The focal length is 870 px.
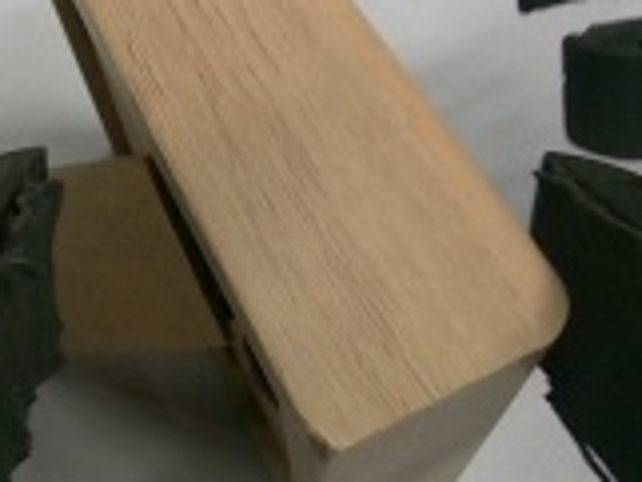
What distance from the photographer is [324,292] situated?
0.09m

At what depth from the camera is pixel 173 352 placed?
0.20 metres

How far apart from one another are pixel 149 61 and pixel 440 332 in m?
0.04

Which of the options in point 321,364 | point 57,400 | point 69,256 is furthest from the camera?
point 57,400

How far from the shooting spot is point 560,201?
96mm

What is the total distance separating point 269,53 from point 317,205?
0.02m

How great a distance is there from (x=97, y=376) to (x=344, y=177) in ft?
0.39

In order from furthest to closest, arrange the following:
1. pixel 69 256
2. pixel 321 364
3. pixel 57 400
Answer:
pixel 57 400, pixel 69 256, pixel 321 364

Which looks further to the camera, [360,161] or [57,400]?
[57,400]

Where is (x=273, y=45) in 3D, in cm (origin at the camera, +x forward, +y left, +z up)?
(9.8, 0.6, 2.2)

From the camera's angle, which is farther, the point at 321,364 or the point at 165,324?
the point at 165,324

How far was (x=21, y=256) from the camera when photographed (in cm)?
8.4

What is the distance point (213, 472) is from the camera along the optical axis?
189 millimetres

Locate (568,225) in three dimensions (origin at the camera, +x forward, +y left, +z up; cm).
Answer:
(9.4, -2.5, 0.2)

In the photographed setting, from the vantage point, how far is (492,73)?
306 mm

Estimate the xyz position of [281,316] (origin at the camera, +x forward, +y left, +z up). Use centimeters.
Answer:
(8.6, 0.4, -0.7)

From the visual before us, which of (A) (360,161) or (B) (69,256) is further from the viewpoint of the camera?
(B) (69,256)

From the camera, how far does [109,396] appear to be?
190 mm

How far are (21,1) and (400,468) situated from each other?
0.20 metres

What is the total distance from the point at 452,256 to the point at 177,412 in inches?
4.90

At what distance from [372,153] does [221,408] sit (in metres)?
0.12

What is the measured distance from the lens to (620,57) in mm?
135

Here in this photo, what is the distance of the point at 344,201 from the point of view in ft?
0.30
